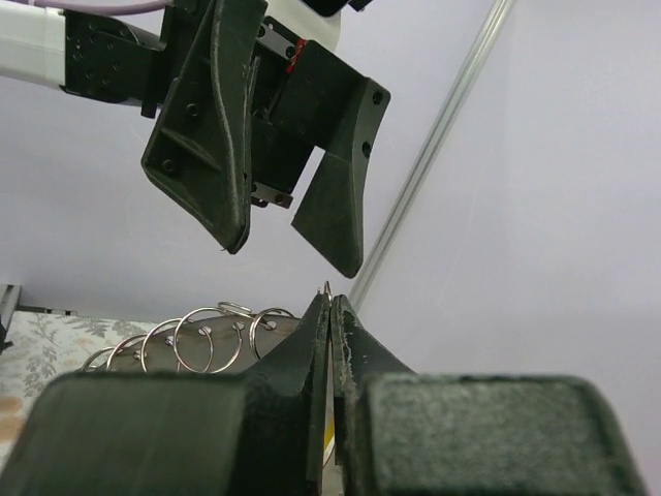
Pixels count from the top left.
Operator: Who's farther from the camera here, point <111, 154> or point <158, 290>?
Robot: The more distant is point <158, 290>.
Operator: Verify: point <524, 109> has smaller depth from the camera than point <565, 454>.
Robot: no
Operator: Between point <633, 274> and point <143, 265>, which is further from where the shot was taken?
Robot: Point <143, 265> sits farther back.
Operator: how far between point <158, 290> and point <143, 265>
Robot: Roughly 69 millimeters in a straight line.
Operator: Along the viewing direction, how far away is point <486, 347>?
Robot: Point <486, 347> sits about 764 millimeters away.
